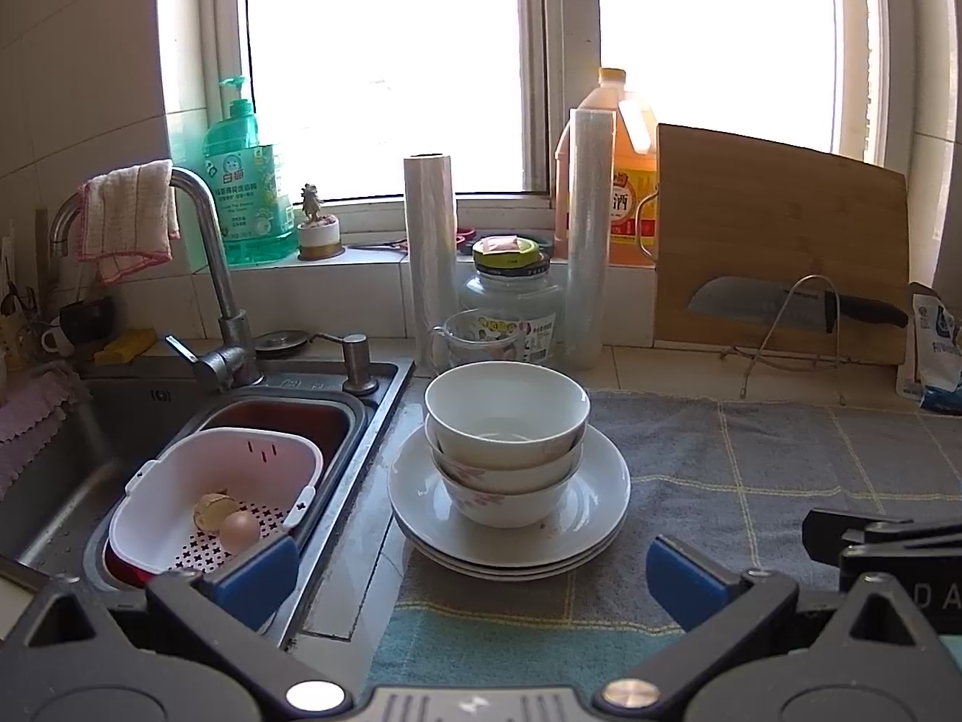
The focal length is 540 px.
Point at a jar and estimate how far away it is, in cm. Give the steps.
Location: (513, 283)
Opposite edges: (459, 295), (563, 303)
Apparent size = sqrt((563 - 459)^2 + (303 - 295)^2) = 104 px
Real size: about 11.2 cm
Depth = focal length * real size / apparent size = 540 * 11.2 / 104 = 58.2 cm
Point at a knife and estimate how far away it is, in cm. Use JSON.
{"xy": [737, 298], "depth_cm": 52.6}
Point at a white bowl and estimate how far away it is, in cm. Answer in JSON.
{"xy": [497, 416], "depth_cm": 38.4}
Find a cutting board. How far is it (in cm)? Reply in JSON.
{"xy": [749, 208], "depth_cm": 51.1}
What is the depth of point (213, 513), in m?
0.49
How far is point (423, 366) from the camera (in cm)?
62.6
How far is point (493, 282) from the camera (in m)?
0.55
